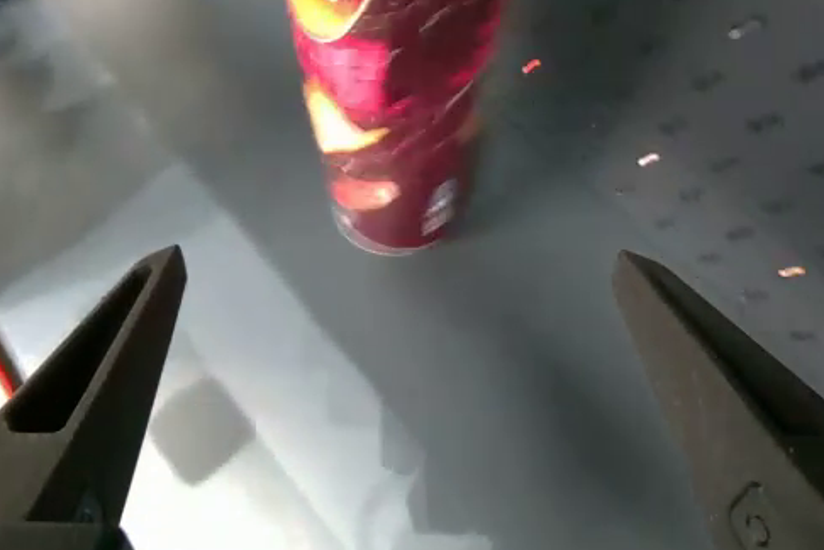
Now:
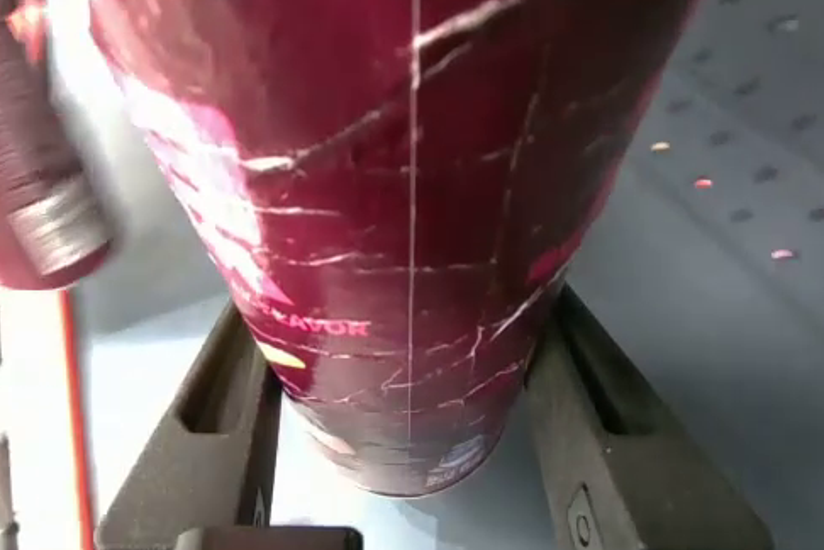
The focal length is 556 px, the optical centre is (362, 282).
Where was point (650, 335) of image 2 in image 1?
hidden
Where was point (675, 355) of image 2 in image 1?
hidden
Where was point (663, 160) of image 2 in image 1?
hidden
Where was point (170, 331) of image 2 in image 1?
[54, 273]
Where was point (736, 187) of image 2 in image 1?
hidden
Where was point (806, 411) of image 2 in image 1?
[542, 219]
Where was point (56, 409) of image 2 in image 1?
out of view
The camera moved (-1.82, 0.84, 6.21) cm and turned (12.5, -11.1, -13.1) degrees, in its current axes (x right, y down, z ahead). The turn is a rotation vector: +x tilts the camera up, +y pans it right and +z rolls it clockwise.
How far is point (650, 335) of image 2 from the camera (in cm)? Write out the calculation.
Match in image 1: hidden, so can't triangulate
Estimated depth ≈ 23.3 cm
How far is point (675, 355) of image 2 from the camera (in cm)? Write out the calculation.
Match in image 1: hidden, so can't triangulate
Estimated depth ≈ 22.7 cm
